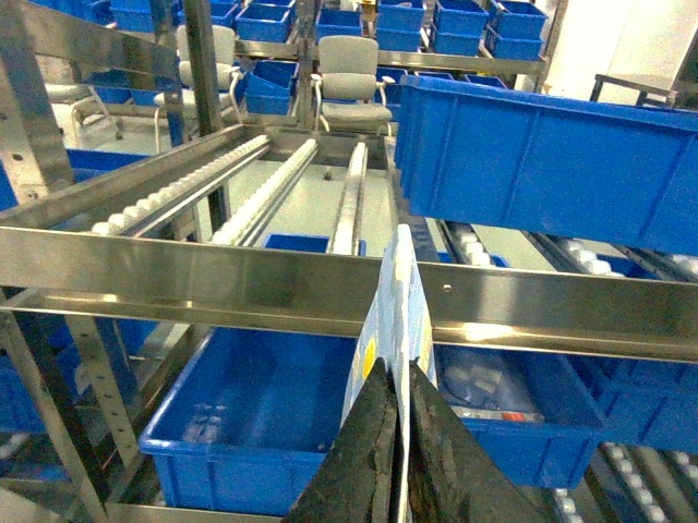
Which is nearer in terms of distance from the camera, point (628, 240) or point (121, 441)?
point (628, 240)

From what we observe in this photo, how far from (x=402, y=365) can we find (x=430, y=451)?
2.1 centimetres

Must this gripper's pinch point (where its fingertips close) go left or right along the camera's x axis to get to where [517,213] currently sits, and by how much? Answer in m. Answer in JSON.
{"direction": "right", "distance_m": 0.205}

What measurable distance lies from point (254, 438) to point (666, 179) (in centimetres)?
86.2

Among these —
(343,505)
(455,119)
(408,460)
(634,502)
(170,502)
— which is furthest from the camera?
(634,502)

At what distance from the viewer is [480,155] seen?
55.0cm

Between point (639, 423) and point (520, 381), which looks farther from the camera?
point (520, 381)

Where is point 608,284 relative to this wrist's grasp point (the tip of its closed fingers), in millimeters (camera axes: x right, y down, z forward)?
(257, -6, 358)

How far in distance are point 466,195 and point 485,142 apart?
0.072 metres

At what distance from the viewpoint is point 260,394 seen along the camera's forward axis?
3.416 feet

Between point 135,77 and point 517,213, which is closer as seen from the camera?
point 517,213

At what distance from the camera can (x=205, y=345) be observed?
91.9cm

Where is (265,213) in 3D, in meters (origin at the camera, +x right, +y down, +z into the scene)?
(-0.151, -0.093, 0.720)

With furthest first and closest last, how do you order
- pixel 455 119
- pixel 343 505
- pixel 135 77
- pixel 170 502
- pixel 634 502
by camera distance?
pixel 135 77 > pixel 634 502 > pixel 170 502 > pixel 455 119 > pixel 343 505

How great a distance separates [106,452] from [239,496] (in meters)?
0.397

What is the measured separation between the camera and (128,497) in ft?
2.572

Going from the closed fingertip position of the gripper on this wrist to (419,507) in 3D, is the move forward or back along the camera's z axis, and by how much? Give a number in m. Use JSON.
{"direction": "back", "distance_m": 0.024}

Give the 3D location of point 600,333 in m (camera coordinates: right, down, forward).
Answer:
(0.275, 0.073, 0.490)

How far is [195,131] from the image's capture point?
119.4 cm

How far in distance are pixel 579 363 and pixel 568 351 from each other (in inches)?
22.52

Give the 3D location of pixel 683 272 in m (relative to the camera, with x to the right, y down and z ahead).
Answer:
(0.436, 0.005, 0.580)

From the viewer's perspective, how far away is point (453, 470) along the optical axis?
0.066 meters

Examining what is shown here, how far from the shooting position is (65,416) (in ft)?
2.502

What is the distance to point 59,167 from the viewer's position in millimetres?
582

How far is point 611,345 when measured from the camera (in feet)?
1.636

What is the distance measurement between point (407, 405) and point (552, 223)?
575 mm

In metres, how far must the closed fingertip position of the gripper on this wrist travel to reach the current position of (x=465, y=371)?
1.131
